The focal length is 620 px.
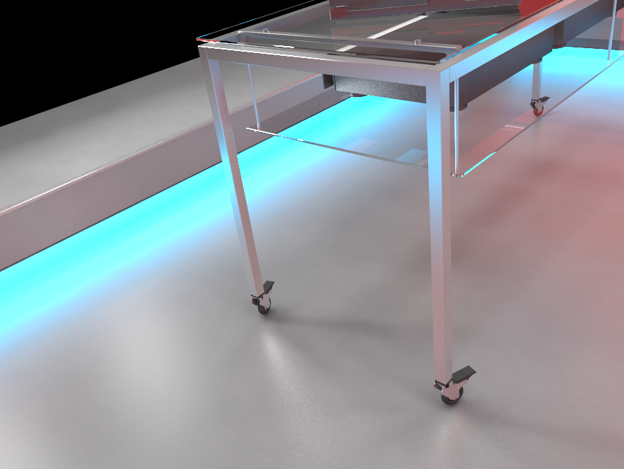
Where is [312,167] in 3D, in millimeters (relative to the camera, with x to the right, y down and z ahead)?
(3, -249, 2319)

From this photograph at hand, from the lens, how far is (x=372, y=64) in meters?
0.95

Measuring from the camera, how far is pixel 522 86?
1.36 meters

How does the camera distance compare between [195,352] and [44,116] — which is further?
[44,116]

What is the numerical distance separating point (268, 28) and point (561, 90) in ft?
2.07

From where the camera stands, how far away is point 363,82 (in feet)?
4.55

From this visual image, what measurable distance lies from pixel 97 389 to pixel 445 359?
785 millimetres

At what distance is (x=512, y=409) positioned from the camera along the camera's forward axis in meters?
1.20

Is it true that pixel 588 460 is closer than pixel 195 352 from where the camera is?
Yes

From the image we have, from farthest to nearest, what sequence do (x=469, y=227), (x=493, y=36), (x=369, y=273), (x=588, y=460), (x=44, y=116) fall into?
(x=44, y=116)
(x=469, y=227)
(x=369, y=273)
(x=588, y=460)
(x=493, y=36)

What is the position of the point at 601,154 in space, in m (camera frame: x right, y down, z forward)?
(0.99, -0.27, 2.11)

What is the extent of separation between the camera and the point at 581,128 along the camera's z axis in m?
2.32

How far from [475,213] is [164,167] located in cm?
101

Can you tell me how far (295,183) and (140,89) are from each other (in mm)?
889

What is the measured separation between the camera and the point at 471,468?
109 centimetres

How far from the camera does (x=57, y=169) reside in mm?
1930

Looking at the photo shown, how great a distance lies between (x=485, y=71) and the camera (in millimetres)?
1291

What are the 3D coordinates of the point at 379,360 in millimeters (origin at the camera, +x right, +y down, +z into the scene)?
(150, 278, 1364)

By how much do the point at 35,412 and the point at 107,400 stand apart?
0.52ft

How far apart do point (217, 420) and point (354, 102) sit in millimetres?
758

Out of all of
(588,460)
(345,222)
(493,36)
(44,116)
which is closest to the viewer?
(493,36)

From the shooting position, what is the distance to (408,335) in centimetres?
142

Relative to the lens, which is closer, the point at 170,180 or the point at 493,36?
the point at 493,36
